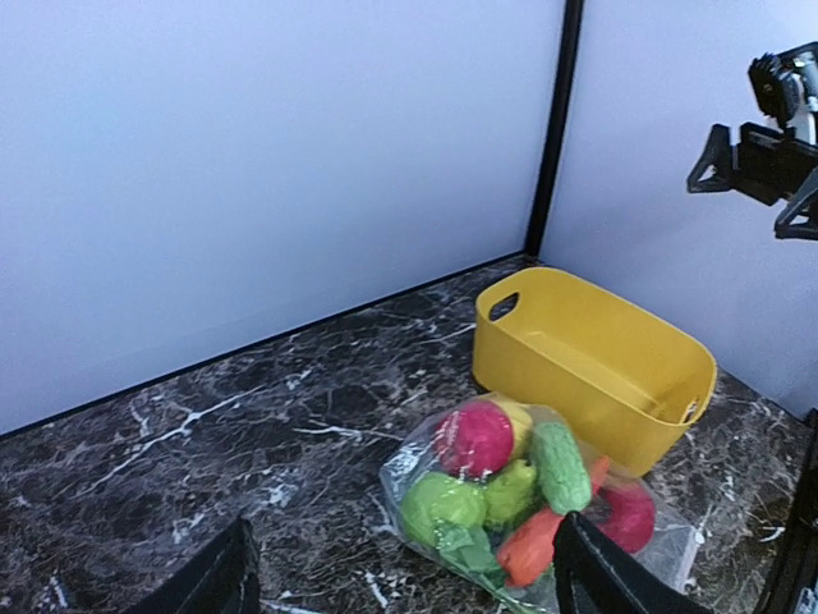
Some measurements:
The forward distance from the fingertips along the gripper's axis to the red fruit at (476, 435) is 9.4 inches.
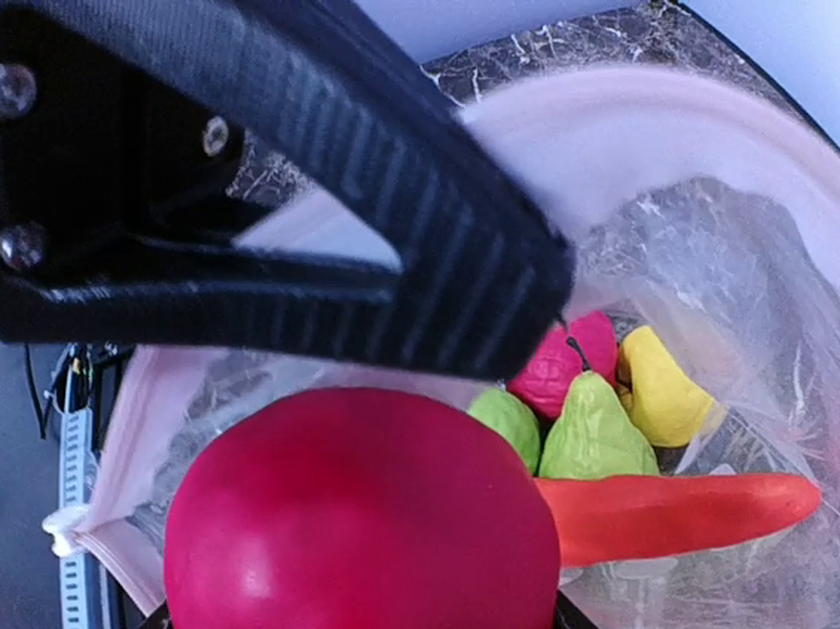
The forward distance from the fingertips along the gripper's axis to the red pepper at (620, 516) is 2.3 inches.
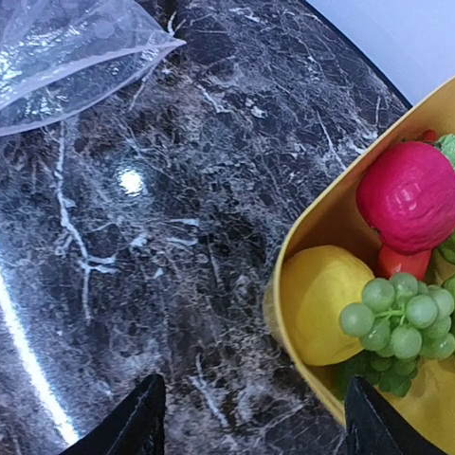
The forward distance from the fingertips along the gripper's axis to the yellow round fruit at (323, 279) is 3.4 inches.
